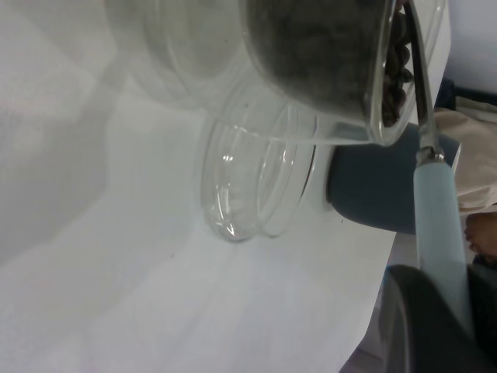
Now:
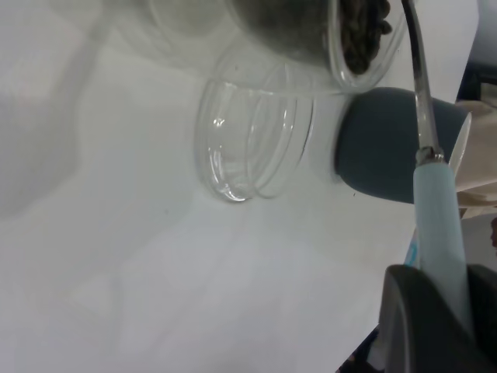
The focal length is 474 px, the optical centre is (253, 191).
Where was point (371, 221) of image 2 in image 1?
[360, 249]
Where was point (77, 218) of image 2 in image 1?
[83, 270]
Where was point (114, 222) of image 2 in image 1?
[120, 271]
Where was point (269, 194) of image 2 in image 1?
[269, 230]
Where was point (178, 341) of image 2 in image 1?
out of view
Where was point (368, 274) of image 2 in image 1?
[355, 301]
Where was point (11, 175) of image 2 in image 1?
[18, 230]
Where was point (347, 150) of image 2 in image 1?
[343, 182]
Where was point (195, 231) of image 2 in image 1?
[198, 273]
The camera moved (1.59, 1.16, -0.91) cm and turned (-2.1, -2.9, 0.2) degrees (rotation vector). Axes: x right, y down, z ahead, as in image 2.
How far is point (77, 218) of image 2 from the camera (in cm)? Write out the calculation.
In image 1: (83, 270)
Lens distortion: small
Without the rotation = (83, 270) rotated by (2.1, 2.9, -0.2) degrees = (111, 252)
Disparity in x = 111 − 77 = 34 px
Pixels from centre = 111 − 253 = -142 px
Depth = (focal length × move right − pixels from centre × move ahead) / disparity = (474 × 1.59 − (-142) × (-0.91)) / 34 = (753.66 − 129.22) / 34 = 624.44 / 34 = 18.4 cm
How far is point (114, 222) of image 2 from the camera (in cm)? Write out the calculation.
In image 1: (120, 271)
Lens distortion: small
Without the rotation = (120, 271) rotated by (2.1, 2.9, -0.2) degrees = (146, 253)
Disparity in x = 146 − 114 = 32 px
Pixels from centre = 146 − 253 = -107 px
Depth = (focal length × move right − pixels from centre × move ahead) / disparity = (474 × 1.59 − (-107) × (-0.91)) / 32 = (753.66 − 97.37) / 32 = 656.29 / 32 = 20.5 cm
